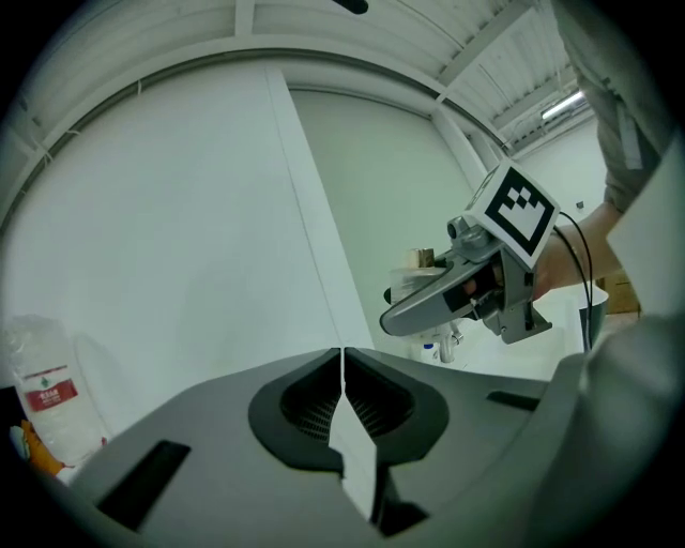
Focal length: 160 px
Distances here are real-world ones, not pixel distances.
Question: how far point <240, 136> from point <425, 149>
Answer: I get 125.6 centimeters.

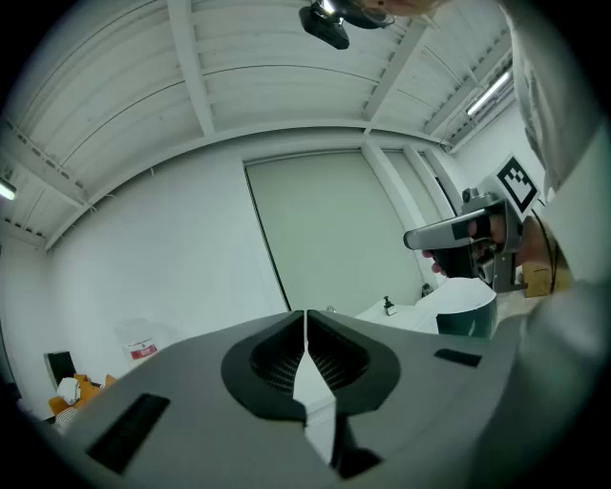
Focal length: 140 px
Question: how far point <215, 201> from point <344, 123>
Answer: I get 155.6 centimeters.

